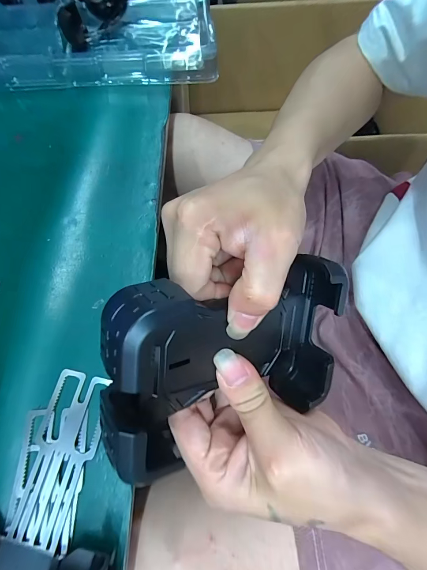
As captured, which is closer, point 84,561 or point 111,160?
point 84,561

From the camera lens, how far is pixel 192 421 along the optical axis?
17.9 cm

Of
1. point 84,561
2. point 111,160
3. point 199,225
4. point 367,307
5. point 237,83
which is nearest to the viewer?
point 199,225

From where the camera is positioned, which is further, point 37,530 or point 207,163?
point 207,163

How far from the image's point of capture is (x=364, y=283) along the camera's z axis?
1.147 ft

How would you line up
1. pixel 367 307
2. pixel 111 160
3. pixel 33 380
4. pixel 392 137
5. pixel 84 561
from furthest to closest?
1. pixel 392 137
2. pixel 367 307
3. pixel 111 160
4. pixel 33 380
5. pixel 84 561

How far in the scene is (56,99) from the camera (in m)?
0.294

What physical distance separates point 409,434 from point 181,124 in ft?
1.350

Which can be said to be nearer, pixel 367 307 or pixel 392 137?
pixel 367 307

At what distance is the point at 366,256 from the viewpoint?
1.149ft

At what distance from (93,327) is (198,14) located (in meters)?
0.389

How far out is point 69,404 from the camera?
224 millimetres

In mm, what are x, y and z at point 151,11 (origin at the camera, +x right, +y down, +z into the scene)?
(-77, -340, 317)

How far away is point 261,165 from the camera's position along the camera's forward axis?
0.185 m

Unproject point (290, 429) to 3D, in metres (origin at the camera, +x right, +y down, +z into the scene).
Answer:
(0.037, 0.069, 0.167)

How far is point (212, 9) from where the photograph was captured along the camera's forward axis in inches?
22.65

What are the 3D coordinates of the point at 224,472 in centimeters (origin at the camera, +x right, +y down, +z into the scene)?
(0.4, 9.4, 17.4)

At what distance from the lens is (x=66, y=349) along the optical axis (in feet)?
0.761

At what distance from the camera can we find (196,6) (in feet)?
1.061

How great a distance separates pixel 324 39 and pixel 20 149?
836 mm

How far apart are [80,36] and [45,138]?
0.145 metres

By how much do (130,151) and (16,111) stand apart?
0.468 ft

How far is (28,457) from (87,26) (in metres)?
0.454
